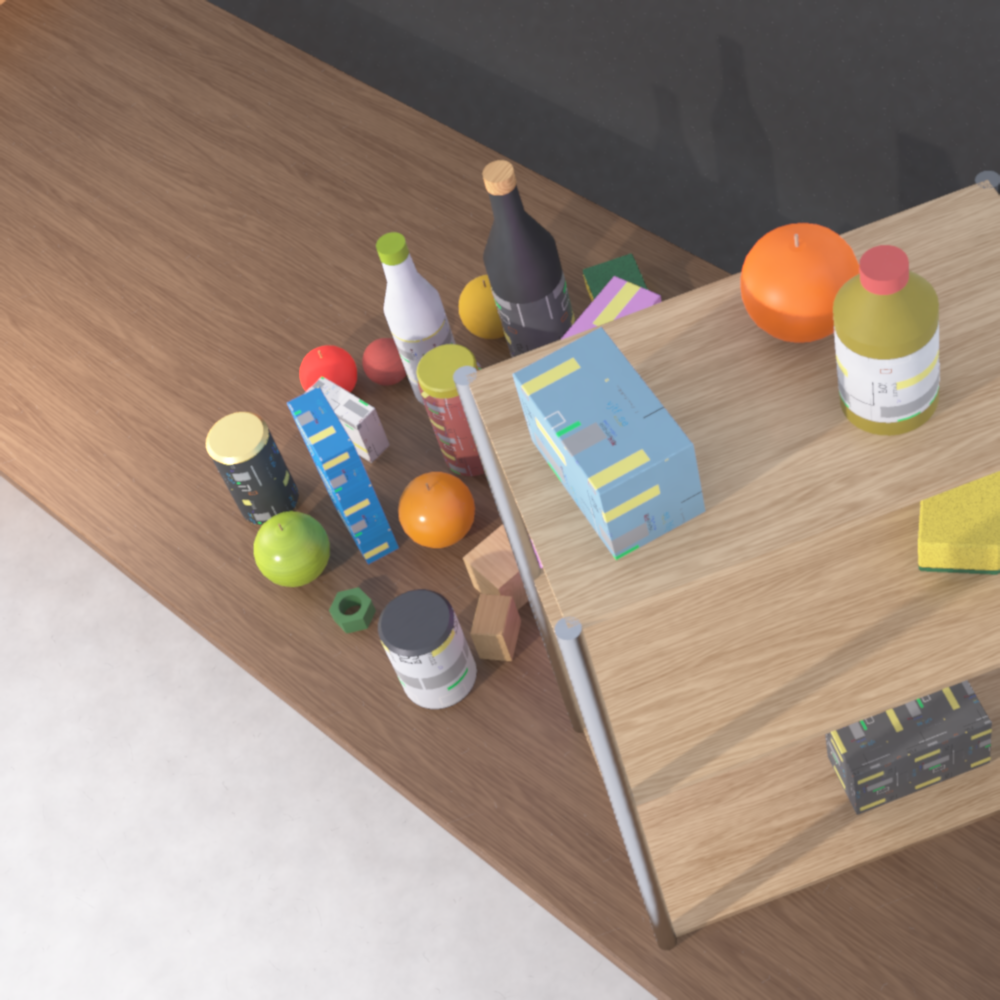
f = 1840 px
- Is the bottle near (887, 345) less than 0.74 meters away from where the picture was taken?
(1) No
(2) Yes
- (1) No
- The can near (252, 467): more than 3.6 meters from the lens or not?
(1) No
(2) Yes
- (1) No
- Say the depth of the nut near (347, 602).
(1) 1.88 meters
(2) 1.14 meters
- (1) 1.88 meters
- Quick one: depth of point (330, 72)?
(1) 8.01 meters
(2) 4.36 meters
(3) 14.71 meters
(4) 2.37 meters
- (4) 2.37 meters
- What distance is the box near (910, 747) from the camera at?
(1) 3.27 meters
(2) 6.74 meters
(3) 1.59 meters
- (3) 1.59 meters
